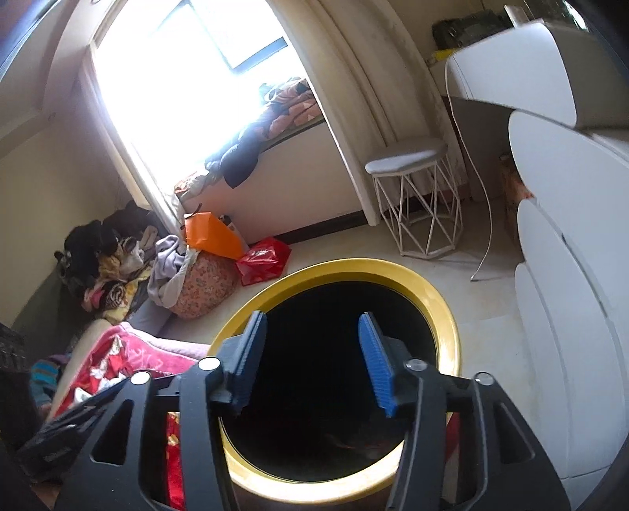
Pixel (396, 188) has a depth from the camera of 37.8 inches.
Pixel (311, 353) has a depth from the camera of 12.4 inches.
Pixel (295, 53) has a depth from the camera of 28.0 inches.
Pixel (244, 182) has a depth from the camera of 57.2 inches.
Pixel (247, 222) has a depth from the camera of 65.2 inches.
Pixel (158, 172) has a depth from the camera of 62.0 inches.
